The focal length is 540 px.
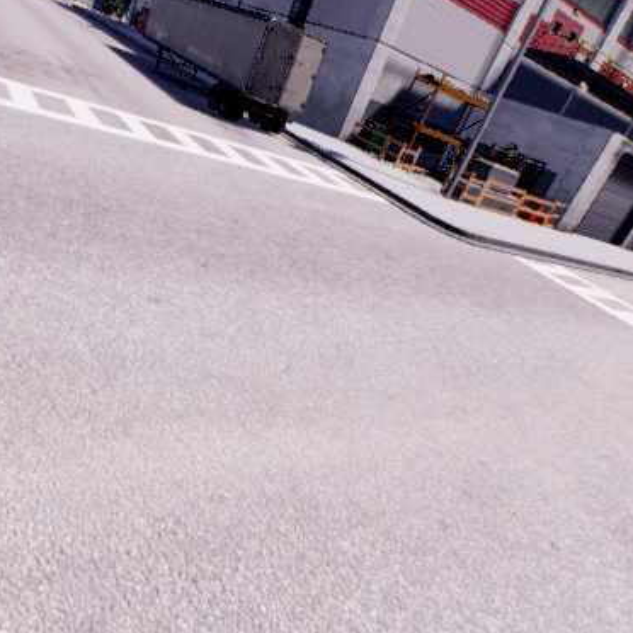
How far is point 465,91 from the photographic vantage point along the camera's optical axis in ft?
93.9

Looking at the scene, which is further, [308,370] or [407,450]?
[308,370]

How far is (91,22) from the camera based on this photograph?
42130 millimetres

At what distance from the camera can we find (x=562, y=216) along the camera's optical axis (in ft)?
89.0

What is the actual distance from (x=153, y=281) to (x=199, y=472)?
2969 mm

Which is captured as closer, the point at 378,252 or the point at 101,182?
the point at 101,182

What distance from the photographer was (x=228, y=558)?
3455 millimetres

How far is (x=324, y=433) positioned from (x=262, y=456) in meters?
0.82

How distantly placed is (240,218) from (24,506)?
7396mm

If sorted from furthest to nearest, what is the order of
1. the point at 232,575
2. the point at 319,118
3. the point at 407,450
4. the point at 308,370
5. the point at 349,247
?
the point at 319,118
the point at 349,247
the point at 308,370
the point at 407,450
the point at 232,575

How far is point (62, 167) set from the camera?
8.44 m

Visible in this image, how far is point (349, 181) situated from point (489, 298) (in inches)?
335

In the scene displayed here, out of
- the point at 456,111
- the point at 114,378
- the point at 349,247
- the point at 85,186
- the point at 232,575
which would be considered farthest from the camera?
the point at 456,111

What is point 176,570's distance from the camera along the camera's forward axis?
3.22 metres

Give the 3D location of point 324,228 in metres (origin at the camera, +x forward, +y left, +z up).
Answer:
(11.61, -0.12, 1.90)

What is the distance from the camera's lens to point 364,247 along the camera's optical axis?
11553 mm

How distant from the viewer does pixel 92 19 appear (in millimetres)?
47142

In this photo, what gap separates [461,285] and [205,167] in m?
6.31

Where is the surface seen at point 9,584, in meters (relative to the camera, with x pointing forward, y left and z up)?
(2.71, 1.58, -1.37)

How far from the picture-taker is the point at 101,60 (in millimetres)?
22748

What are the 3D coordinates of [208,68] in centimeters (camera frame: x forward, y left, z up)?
(2236, 468, 1068)

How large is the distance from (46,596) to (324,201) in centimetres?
1230

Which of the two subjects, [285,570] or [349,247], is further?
[349,247]
